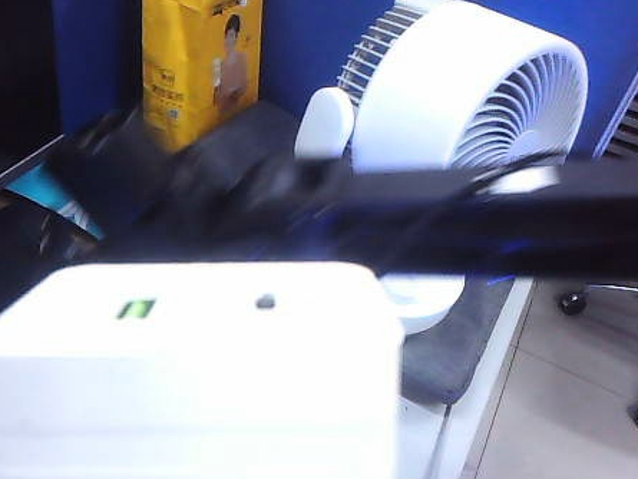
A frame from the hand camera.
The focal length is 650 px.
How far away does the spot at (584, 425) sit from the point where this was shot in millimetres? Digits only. 1730
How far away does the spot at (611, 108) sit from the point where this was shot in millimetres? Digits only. 750
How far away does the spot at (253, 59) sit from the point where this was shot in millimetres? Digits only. 875
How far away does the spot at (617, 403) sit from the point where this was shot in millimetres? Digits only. 1804
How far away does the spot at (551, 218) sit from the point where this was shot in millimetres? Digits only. 314
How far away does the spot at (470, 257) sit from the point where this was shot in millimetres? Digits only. 323
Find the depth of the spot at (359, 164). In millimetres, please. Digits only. 566
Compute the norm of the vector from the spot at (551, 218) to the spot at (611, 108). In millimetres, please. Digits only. 506
